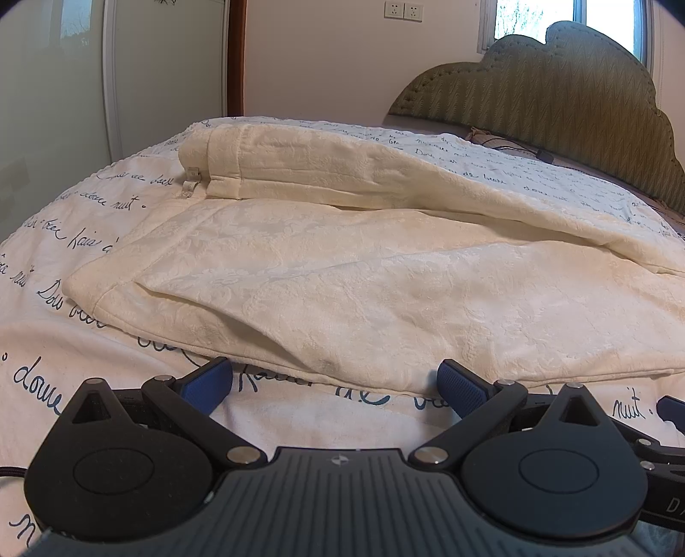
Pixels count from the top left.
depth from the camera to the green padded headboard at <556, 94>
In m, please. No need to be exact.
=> Approximately 1.06 metres.
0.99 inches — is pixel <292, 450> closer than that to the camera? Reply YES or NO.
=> NO
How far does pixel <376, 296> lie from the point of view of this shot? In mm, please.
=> I'd say 172 millimetres.
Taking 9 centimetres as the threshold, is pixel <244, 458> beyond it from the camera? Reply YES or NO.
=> NO
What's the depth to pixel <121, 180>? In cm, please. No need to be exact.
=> Maybe 31 centimetres.
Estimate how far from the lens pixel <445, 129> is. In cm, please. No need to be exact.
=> 132 centimetres from the camera.
